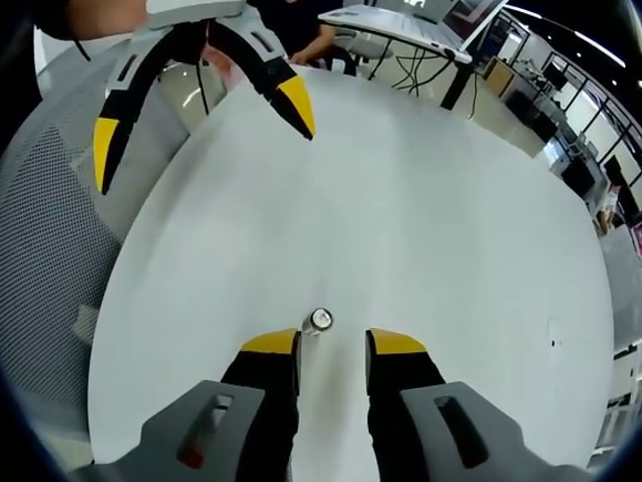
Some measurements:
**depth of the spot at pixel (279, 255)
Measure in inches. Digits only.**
8.1

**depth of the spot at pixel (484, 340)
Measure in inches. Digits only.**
7.6

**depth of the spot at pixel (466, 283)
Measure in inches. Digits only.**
8.7

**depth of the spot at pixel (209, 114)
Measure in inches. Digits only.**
11.2

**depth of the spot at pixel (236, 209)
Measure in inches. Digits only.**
8.7

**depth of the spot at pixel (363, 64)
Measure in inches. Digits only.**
69.2

